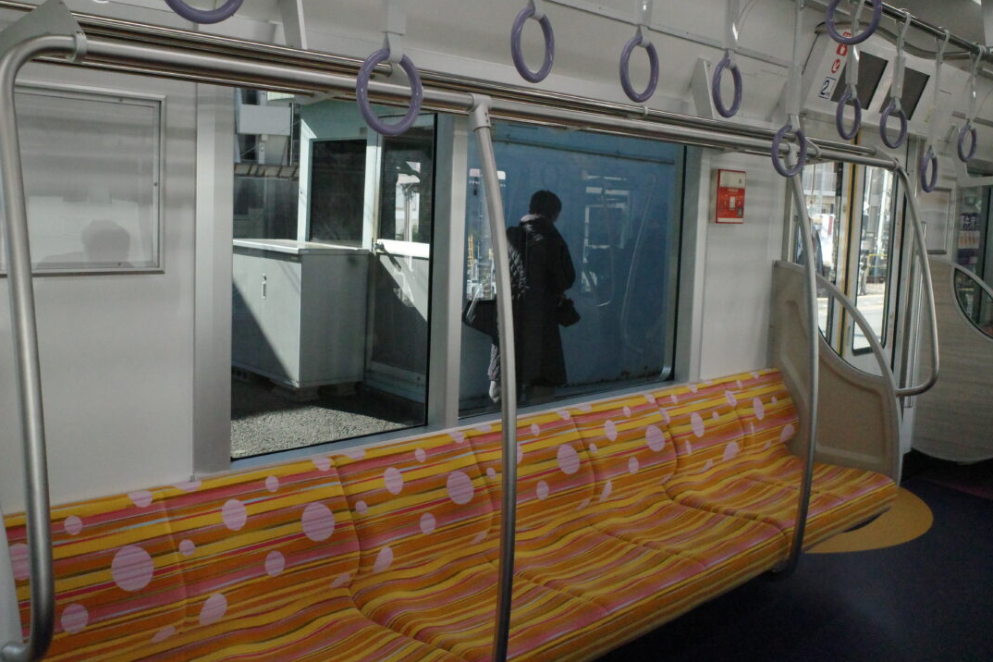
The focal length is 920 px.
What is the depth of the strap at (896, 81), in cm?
260.5
